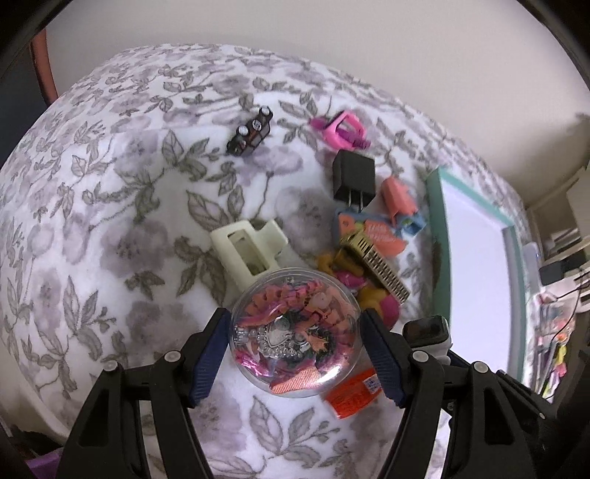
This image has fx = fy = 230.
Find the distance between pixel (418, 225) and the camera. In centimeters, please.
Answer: 20.1 cm.
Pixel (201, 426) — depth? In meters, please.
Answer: 0.128 m.
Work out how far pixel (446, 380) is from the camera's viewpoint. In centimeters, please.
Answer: 6.1 cm.
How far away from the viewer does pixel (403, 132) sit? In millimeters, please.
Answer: 306 mm.
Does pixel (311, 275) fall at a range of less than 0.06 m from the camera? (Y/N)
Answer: N.
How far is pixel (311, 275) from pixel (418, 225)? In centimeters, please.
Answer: 14.6 cm.
